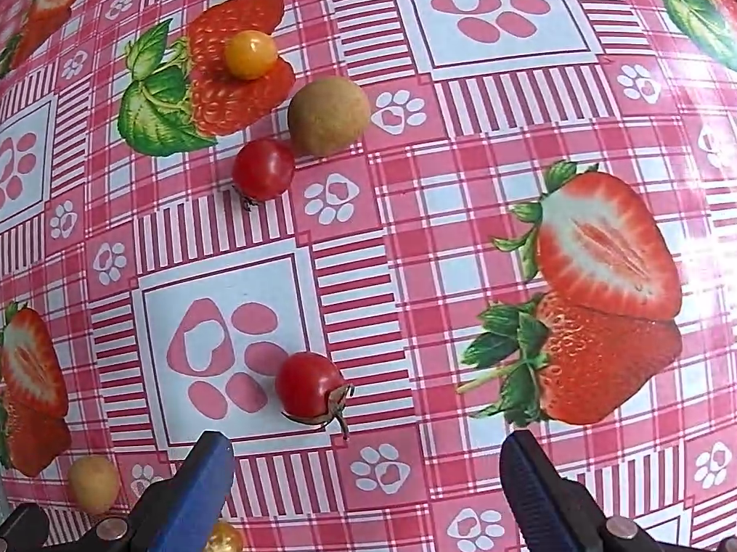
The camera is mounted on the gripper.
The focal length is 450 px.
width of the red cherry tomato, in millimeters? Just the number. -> 23
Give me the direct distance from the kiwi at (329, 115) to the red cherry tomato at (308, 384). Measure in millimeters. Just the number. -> 84
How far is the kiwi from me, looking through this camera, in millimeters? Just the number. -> 130
